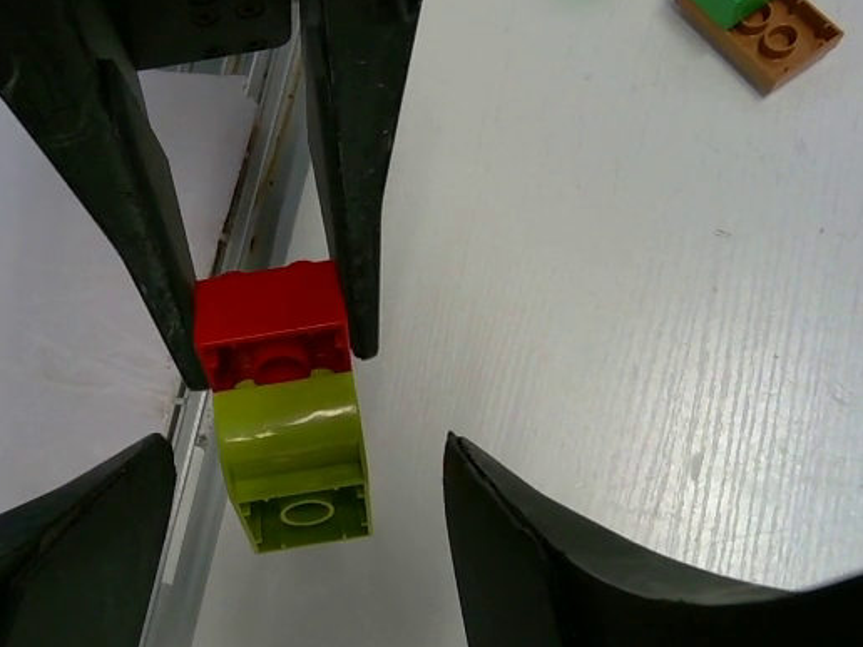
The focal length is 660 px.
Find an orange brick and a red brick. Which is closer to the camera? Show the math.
Orange brick: at (786, 35), depth ≈ 28.4 cm
Red brick: at (273, 325), depth ≈ 13.6 cm
Comparison: 13.6 < 28.4
Answer: red brick
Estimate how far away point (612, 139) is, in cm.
30.7
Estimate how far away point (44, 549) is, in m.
0.085
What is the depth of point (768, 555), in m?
0.262
